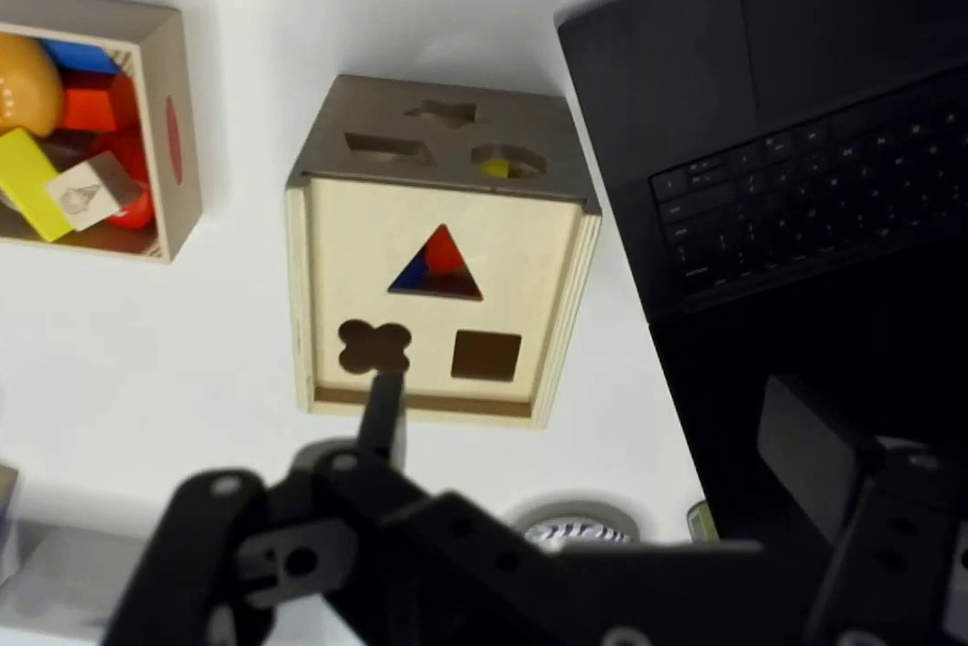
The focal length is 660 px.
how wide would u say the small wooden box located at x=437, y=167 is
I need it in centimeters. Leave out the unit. 13.3
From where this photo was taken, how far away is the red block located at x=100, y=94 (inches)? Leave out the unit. 14.4
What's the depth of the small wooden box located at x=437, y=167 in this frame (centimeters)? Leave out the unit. 29.1
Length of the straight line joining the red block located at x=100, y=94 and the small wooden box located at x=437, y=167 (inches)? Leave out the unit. 8.2
